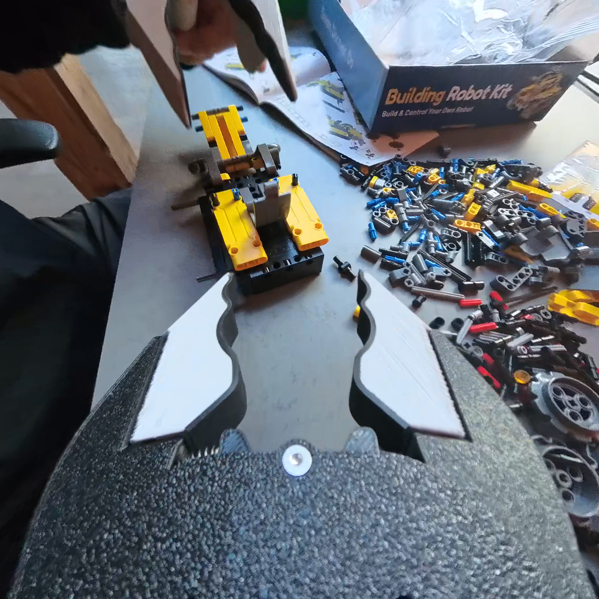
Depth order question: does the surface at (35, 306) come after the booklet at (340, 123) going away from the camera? no
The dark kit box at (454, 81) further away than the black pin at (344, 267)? yes
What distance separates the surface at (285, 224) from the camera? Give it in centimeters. 19.0 centimeters
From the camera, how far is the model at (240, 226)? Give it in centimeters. 18.2 centimeters
